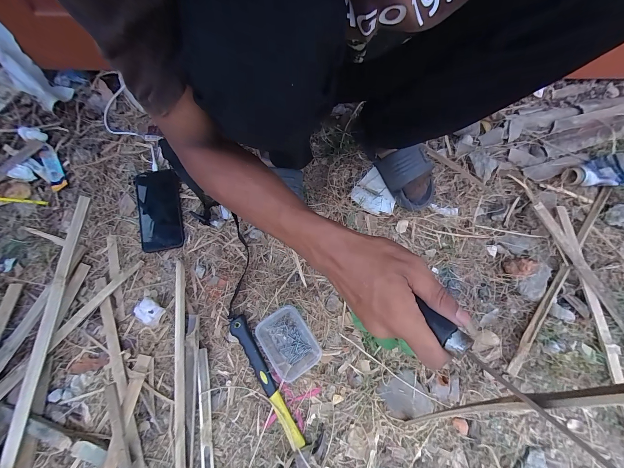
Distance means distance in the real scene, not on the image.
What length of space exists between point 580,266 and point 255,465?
0.71m

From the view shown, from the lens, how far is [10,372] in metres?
0.43

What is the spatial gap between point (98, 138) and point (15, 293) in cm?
36.2

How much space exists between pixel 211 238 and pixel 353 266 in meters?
0.41

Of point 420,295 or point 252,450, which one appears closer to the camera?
point 420,295

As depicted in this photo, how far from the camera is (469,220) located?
59.1 cm

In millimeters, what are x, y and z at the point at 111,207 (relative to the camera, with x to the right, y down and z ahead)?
(-418, -56, 562)

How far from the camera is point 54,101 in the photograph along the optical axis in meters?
0.63

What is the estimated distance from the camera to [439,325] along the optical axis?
8.22 inches

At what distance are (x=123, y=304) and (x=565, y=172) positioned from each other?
980mm

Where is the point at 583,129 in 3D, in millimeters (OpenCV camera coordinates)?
(657, -253, 652)

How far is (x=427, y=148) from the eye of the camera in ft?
2.08

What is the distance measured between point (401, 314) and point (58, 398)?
60.0 centimetres

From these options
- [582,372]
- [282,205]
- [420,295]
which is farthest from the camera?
[582,372]

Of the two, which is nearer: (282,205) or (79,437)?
(282,205)

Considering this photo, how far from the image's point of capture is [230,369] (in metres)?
0.48

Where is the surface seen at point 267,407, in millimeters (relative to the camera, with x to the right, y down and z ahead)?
(-77, 300, 466)

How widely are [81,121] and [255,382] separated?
71.7cm

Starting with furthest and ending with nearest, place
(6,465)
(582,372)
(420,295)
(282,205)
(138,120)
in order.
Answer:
(138,120) → (582,372) → (6,465) → (282,205) → (420,295)

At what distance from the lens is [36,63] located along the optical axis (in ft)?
2.01

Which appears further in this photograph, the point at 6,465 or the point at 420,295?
the point at 6,465

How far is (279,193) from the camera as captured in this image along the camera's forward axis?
0.28 meters

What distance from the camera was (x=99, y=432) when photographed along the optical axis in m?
0.45
